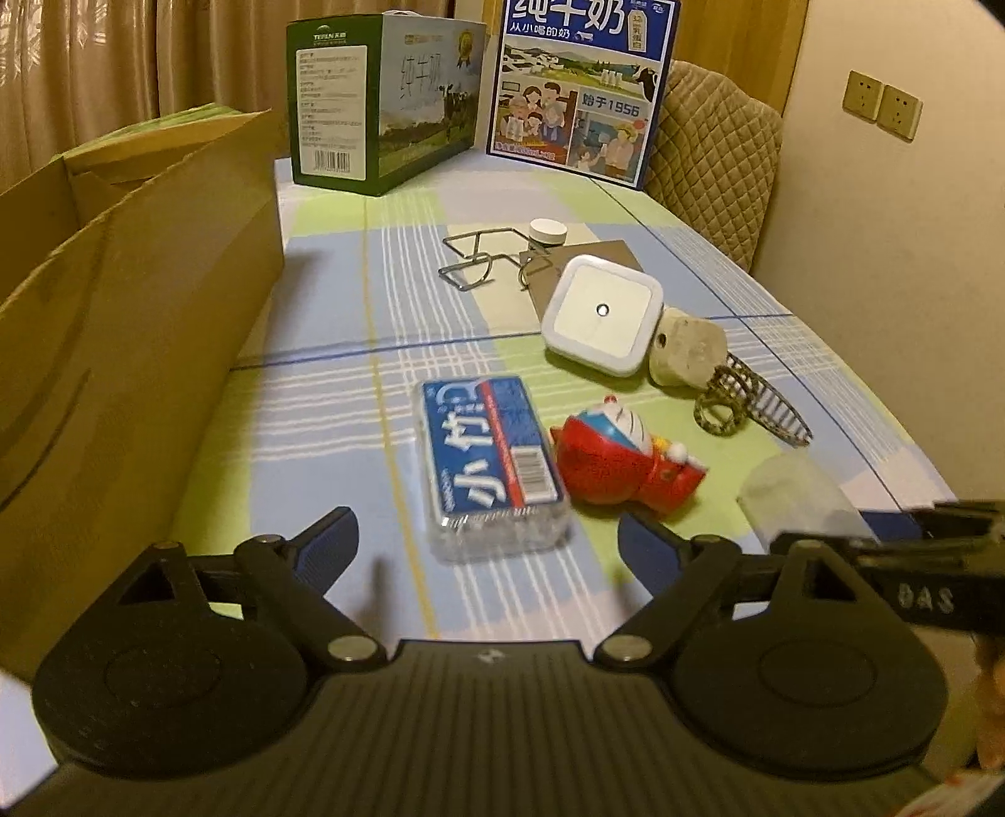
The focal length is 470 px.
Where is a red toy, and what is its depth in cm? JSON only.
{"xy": [608, 460], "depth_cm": 18.8}
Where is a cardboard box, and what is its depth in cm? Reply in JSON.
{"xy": [382, 89], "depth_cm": 37.9}
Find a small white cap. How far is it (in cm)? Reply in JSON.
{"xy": [546, 230], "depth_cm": 35.7}
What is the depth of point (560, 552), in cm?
19.4
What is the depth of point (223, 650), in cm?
5.3
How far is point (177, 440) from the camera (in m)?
0.18
